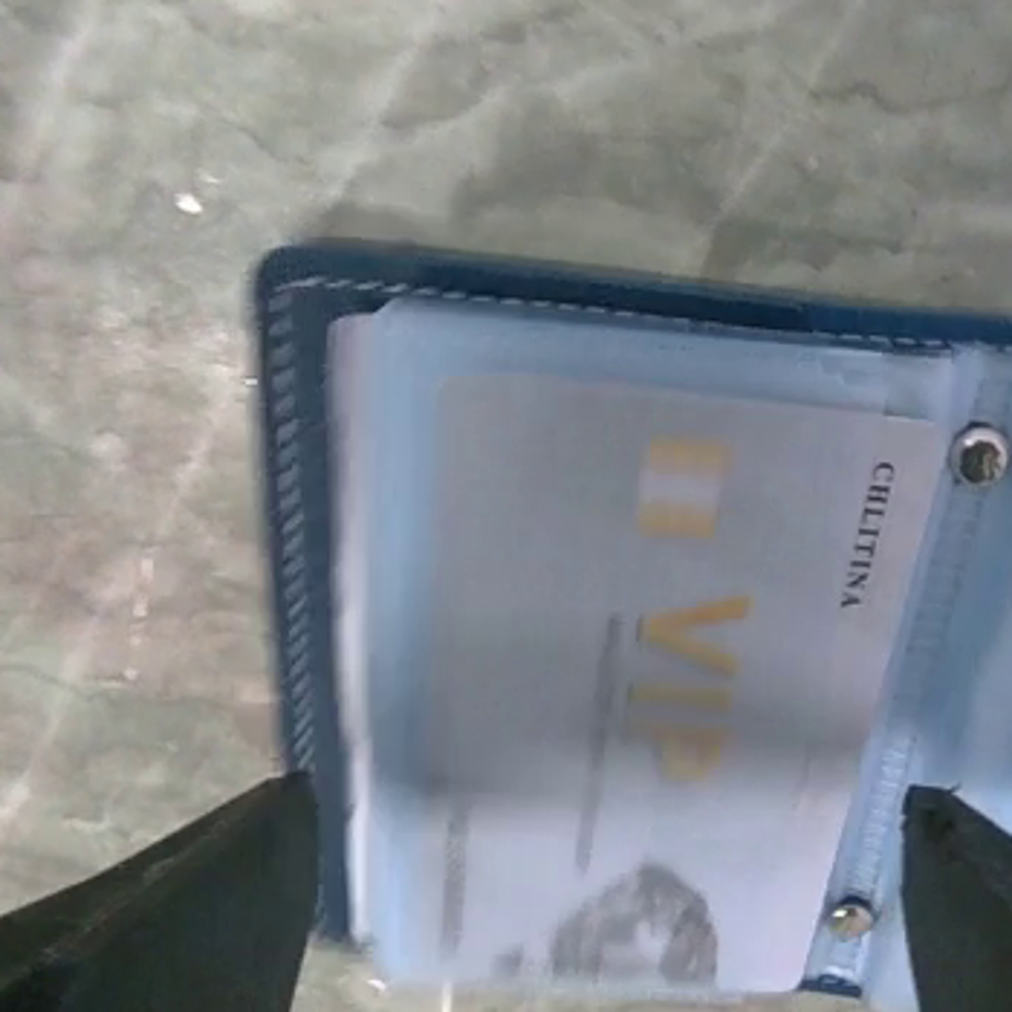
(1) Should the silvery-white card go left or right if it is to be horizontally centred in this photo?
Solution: left
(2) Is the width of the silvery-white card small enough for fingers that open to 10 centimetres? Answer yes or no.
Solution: yes
